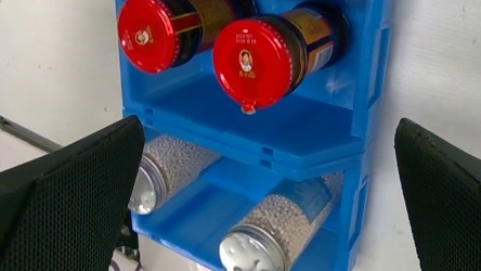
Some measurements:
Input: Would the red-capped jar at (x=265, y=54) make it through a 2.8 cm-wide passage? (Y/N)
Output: N
